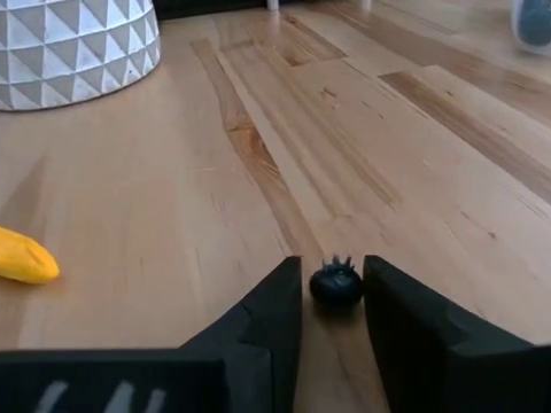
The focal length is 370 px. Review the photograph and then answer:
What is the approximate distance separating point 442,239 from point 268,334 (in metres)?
0.083

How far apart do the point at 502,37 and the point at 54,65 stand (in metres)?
0.305

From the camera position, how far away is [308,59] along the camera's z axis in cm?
26.5

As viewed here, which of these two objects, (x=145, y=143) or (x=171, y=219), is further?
(x=145, y=143)

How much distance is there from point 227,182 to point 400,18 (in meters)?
0.267

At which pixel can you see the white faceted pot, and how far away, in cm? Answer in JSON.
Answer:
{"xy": [44, 47], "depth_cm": 20.8}

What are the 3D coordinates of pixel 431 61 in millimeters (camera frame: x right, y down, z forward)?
(105, -98, 243)

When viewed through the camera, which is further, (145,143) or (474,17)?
(474,17)

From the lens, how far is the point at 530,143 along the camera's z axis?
160mm

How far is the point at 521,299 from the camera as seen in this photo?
0.330ft

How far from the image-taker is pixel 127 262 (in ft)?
0.421

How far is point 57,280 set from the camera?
0.125 m

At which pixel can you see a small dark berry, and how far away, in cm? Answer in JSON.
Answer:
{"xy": [335, 282], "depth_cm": 10.0}

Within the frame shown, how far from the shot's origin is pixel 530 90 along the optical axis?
0.200 metres

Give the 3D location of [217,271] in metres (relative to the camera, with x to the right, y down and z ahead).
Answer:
(-0.018, 0.021, 0.121)

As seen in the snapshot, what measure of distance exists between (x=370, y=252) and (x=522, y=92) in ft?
0.510

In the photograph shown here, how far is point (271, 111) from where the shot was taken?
20.6 cm

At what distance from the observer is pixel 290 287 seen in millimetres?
82

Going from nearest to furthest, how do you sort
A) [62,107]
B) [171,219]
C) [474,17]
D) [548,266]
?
[548,266]
[171,219]
[62,107]
[474,17]
